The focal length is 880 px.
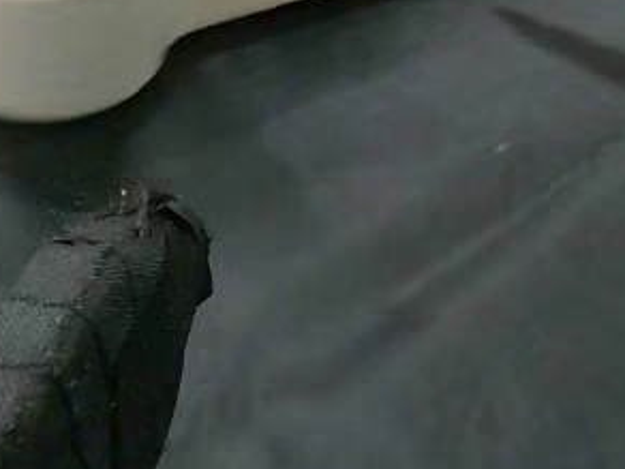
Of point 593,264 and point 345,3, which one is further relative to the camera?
point 345,3

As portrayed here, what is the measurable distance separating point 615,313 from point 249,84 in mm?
111

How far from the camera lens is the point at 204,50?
24.2cm

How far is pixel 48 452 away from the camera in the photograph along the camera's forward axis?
0.071 meters

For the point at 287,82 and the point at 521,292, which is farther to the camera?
the point at 287,82

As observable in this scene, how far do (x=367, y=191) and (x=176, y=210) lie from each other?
0.114m

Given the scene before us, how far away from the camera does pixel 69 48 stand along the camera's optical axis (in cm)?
20.0

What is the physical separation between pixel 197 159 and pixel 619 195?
0.104 metres

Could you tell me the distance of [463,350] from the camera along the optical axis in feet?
0.583

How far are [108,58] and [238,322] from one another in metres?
0.073

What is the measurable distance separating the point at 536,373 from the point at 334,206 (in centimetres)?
6.0

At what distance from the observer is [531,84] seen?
0.243 m

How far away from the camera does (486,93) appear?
239 millimetres

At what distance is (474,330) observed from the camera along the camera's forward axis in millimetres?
181

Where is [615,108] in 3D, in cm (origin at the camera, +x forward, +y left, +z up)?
(23.8, -8.6, 3.6)

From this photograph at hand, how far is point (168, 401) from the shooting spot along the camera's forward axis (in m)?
0.094

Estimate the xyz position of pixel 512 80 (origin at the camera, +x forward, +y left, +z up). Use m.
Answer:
(0.244, -0.058, 0.044)

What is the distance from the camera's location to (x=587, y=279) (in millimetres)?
192

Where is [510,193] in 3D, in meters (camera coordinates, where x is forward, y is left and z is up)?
(0.210, -0.049, 0.010)

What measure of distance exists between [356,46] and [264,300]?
0.096 meters
